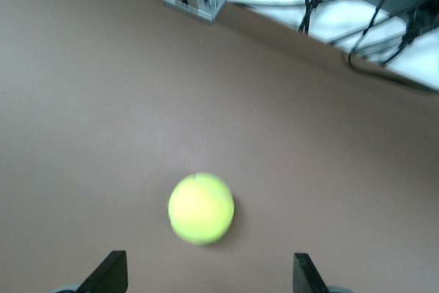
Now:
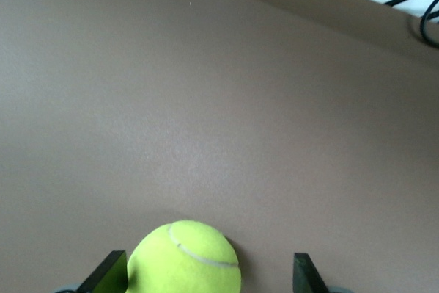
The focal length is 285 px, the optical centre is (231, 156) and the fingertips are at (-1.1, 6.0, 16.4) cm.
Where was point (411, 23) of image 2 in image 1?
[344, 57]
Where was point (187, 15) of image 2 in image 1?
[197, 47]
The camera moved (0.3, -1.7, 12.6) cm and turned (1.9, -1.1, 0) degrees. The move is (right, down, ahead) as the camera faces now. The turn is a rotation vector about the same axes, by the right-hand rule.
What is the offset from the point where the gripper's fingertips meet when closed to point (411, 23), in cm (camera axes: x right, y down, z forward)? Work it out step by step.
Same point in image 1: (344, 57)
Lens distortion: small
Corrected for the turn = (344, 57) rotated by (-1.9, 1.1, 0) degrees = (349, 67)
Disparity in x = 349 - 411 = -62 px
Pixels from centre = 349 - 231 = 118 px
Depth = (focal length × move right - pixels from centre × move ahead) / disparity = (285 × 0.3 - 118 × 12.6) / (-62) = (85.5 - 1486.8) / (-62) = -1401.3 / (-62) = 22.6 cm
Right of the camera ≈ 14.5 cm
Down from the camera ≈ -10.6 cm
From the fingertips = (right, down, depth) - fingertips = (14.5, -10.6, 22.6) - (-1.1, 6.0, 16.4) = (15.6, -16.6, 6.2) cm
Between the fingers? no
